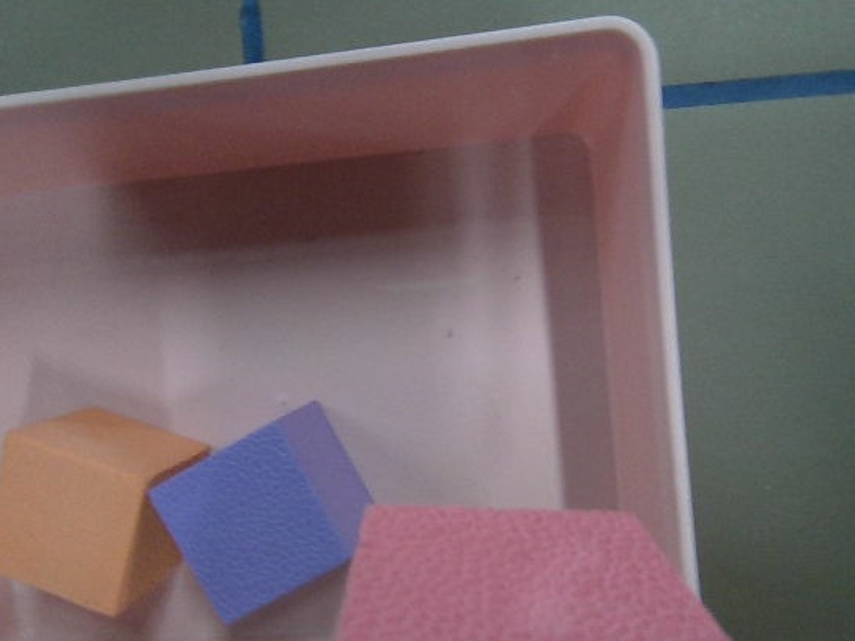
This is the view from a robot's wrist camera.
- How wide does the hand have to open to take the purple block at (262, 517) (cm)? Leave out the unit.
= 8.0
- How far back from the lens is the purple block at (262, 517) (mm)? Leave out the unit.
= 290
